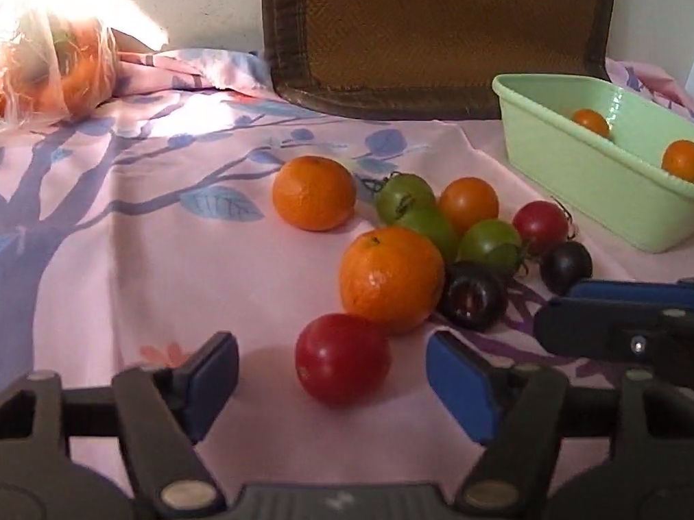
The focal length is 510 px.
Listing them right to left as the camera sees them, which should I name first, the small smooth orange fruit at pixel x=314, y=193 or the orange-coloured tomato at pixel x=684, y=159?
The orange-coloured tomato
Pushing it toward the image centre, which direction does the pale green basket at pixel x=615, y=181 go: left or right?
Left
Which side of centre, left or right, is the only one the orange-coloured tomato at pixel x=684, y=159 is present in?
Right
